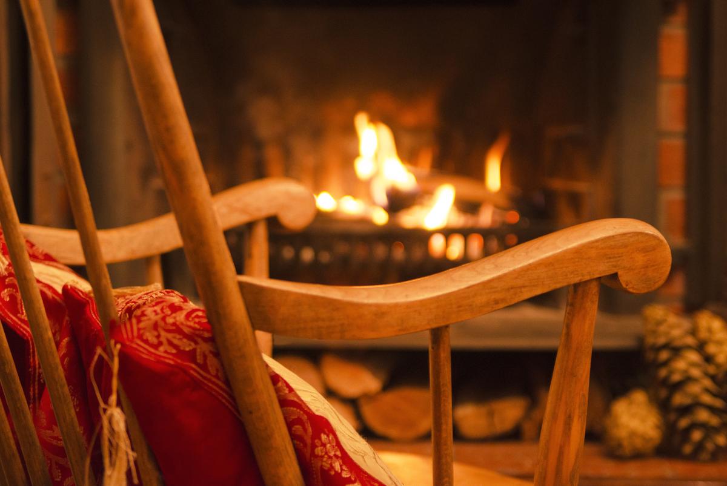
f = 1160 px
How far does the red brick at pixel x=672, y=52 lie from the point of view of this shot? Measure in cm. -> around 204 centimeters
Tell me: the pine cone at pixel x=632, y=425 or the chair armrest at pixel x=464, y=285, which is nearer the camera? -> the chair armrest
The point at x=551, y=193 vs the point at x=108, y=156: is the first one nearer the camera? Write 1 for yes and 0 for no. -> 0
How do the point at x=137, y=212 and the point at x=424, y=40 compare, which is closer to the camera? -> the point at x=137, y=212
what is distance between the point at x=551, y=193 and the red brick at pixel x=672, y=52
Measure in cm. -> around 39 centimeters
Based on this photo, what's the distance between the chair armrest at pixel x=464, y=285 and the pine cone at pixel x=632, y=425? Measure in cm. -> around 94 centimeters
